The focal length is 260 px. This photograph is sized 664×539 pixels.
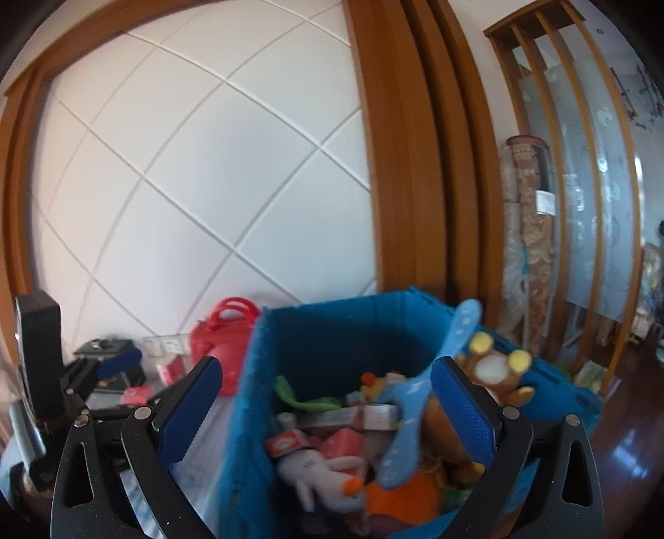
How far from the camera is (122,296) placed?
0.668 meters

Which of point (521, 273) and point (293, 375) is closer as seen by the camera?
point (293, 375)

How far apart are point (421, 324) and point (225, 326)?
51.1 cm

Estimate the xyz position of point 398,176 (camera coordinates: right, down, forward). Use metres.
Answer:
(0.199, -0.295, 0.667)

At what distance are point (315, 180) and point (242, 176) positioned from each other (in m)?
0.221

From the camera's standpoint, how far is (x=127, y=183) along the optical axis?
598 millimetres

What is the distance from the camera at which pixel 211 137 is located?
0.634m

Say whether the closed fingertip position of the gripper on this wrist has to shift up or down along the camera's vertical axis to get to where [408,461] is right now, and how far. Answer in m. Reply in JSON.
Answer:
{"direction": "down", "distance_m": 0.145}

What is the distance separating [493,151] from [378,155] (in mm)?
432

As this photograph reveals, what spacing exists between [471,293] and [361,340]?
41.3cm

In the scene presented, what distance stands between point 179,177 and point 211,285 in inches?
13.91

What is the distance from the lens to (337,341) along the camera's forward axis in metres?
0.636

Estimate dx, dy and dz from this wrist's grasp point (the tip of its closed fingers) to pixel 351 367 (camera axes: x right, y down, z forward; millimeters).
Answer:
(60, 196, 524)

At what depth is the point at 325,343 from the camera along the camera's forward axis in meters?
0.631

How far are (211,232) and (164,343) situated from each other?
16.30 inches

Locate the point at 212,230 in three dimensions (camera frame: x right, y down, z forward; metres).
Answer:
(-0.346, -0.150, 0.699)

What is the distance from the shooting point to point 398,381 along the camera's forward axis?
442 millimetres

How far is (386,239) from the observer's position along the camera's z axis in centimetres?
70.1

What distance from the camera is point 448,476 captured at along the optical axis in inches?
8.96

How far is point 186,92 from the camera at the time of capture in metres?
0.571

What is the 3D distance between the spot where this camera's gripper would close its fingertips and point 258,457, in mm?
187

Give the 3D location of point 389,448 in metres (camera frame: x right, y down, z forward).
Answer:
(0.070, 0.192, 0.241)

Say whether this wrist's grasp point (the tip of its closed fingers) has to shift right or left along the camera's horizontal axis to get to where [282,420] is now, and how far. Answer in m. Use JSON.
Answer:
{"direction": "left", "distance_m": 0.072}
